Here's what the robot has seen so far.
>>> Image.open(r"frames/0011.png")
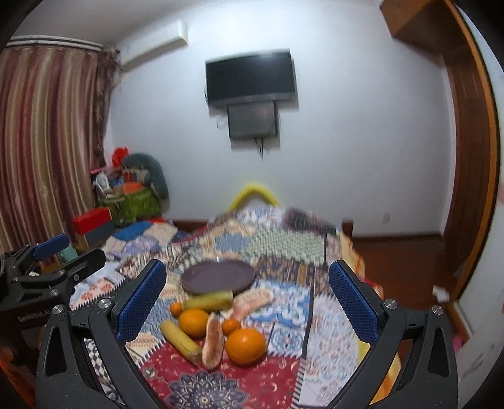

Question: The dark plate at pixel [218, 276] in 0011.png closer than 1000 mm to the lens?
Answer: Yes

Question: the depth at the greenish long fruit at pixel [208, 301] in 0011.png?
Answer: ~357 mm

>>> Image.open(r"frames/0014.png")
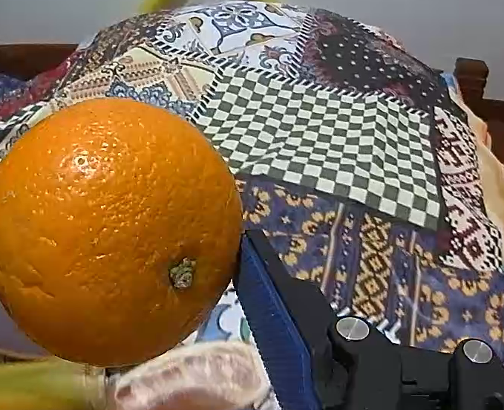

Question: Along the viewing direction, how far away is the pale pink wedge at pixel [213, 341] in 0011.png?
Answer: ~260 mm

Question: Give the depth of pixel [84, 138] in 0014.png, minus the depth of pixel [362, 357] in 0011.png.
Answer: -125 mm

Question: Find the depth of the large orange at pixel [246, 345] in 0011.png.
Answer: ~233 mm

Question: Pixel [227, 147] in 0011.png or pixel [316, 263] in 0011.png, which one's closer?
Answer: Pixel [316, 263] in 0011.png

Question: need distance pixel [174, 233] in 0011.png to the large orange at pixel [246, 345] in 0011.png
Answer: ~1017 mm

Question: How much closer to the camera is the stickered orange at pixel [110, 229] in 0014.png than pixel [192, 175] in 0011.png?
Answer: 1646 mm

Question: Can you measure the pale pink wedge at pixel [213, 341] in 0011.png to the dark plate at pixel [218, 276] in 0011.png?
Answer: ~225 mm

